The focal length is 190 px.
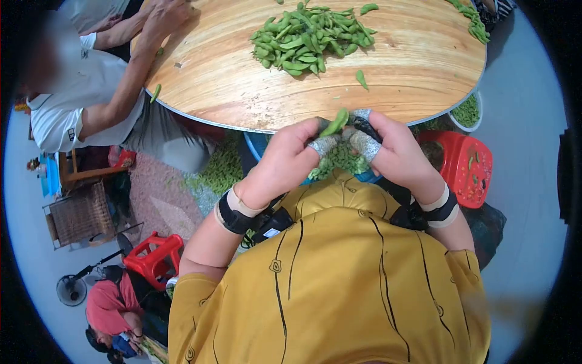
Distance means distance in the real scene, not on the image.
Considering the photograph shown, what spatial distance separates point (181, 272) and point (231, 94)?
0.310 m

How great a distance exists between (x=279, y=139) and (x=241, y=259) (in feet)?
0.484

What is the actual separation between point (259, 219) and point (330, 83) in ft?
0.762

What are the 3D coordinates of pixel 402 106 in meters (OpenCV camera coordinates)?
(0.194, -0.119, 0.257)

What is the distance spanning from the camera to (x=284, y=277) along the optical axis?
0.538ft

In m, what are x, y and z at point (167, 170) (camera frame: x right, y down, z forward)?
(-0.920, -0.051, 1.207)

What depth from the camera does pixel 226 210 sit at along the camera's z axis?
0.747ft

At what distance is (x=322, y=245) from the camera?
194mm

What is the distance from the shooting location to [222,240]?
0.241 metres

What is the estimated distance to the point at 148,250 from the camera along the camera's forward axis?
1241 mm

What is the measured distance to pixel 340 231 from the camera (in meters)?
0.212

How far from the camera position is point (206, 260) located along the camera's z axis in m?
0.244

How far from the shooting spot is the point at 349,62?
25.7cm

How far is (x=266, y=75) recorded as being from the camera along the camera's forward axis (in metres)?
0.278

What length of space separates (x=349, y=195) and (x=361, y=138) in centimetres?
12.4

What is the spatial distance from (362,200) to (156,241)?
1.728 m

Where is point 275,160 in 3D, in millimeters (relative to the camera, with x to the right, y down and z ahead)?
(-15, -18, 206)
